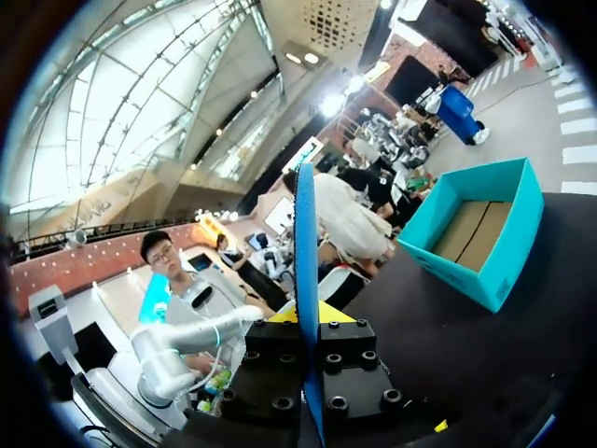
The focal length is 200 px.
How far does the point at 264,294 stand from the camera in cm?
273.0

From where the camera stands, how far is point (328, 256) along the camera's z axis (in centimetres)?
263.0

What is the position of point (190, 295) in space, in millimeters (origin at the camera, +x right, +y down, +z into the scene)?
(-586, 319, 785)

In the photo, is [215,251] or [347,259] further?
[215,251]

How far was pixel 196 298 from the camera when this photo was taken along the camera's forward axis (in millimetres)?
783

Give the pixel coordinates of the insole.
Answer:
(307,243)

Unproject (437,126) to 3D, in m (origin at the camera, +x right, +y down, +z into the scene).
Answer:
(3.196, -2.613, 3.715)

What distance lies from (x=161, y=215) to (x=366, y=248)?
5.809 metres

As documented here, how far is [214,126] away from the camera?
4668 millimetres

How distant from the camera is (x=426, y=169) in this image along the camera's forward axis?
312.2 cm

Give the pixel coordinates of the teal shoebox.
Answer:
[486,232]

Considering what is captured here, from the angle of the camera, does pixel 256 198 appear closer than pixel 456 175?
No

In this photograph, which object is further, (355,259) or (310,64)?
(310,64)

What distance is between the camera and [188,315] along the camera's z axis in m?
0.742

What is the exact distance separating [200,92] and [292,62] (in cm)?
308.1

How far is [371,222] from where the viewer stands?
1.540 m

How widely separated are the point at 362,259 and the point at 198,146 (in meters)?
5.485

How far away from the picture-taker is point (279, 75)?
4.943 meters

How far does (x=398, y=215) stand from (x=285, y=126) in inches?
226.27
